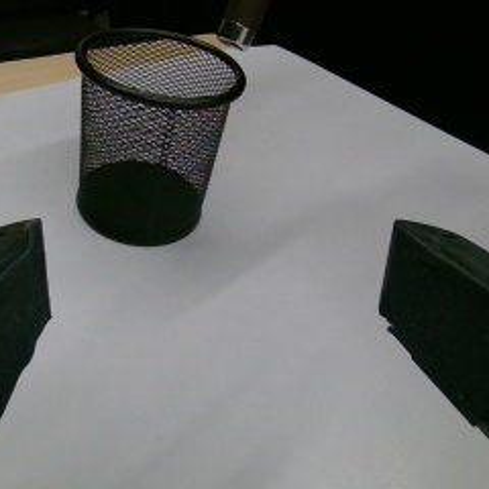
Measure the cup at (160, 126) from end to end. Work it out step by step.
Real size ~ 12.6 cm
Opposite edges: (160, 31), (160, 243)
Apparent size = 243 - 31 = 212 px
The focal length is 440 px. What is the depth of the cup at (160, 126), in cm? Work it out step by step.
Depth = focal length * real size / apparent size = 440 * 12.6 / 212 = 26.2 cm
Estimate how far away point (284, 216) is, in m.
0.321
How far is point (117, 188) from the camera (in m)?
0.247
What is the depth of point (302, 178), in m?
0.362
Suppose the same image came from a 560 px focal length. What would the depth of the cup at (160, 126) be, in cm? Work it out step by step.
Depth = focal length * real size / apparent size = 560 * 12.6 / 212 = 33.3 cm
